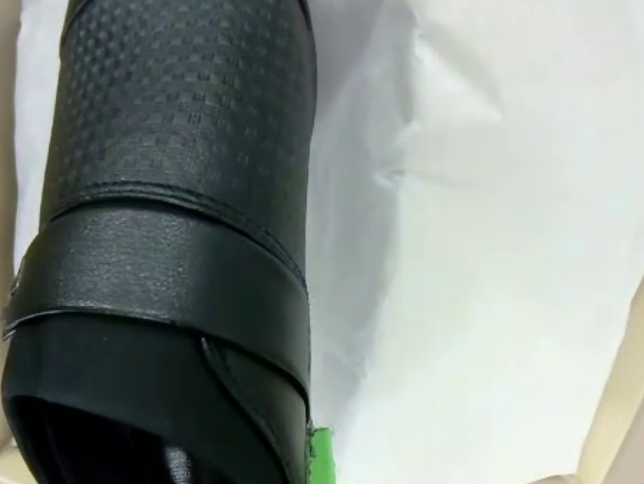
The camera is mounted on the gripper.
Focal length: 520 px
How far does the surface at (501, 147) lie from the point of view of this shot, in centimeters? Roughly 20.5 centimeters from the viewpoint.
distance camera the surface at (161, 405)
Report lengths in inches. Roughly 3.1 inches.
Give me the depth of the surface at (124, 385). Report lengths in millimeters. It's 79 millimeters away.
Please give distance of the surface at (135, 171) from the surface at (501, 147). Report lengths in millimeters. My estimate is 156 millimeters.
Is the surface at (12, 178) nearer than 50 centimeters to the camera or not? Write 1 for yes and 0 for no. 1
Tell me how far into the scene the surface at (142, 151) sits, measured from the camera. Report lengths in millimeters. Estimated at 97 millimeters.
